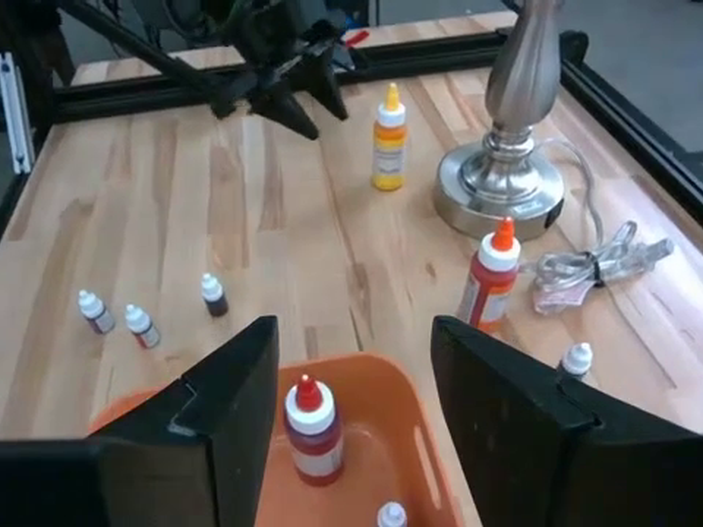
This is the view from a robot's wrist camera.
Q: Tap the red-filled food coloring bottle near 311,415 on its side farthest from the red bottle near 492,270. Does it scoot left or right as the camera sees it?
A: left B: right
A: B
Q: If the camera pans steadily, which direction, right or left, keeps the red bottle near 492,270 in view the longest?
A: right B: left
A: A
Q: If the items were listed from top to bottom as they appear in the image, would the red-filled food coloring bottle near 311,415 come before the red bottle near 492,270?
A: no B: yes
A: A
